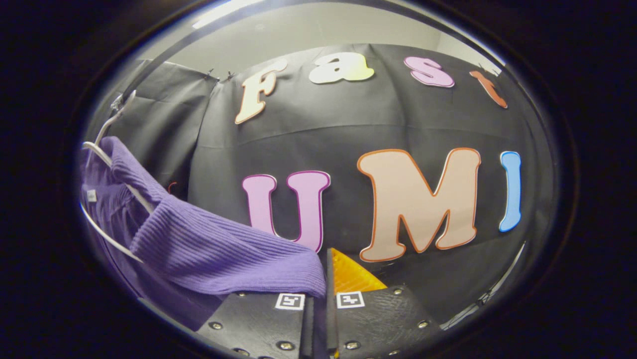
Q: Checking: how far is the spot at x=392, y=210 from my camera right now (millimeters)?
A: 323
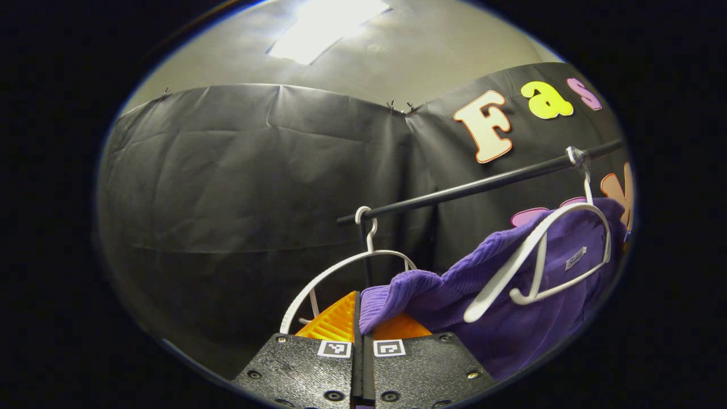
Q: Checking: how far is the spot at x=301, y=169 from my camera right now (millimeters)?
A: 449
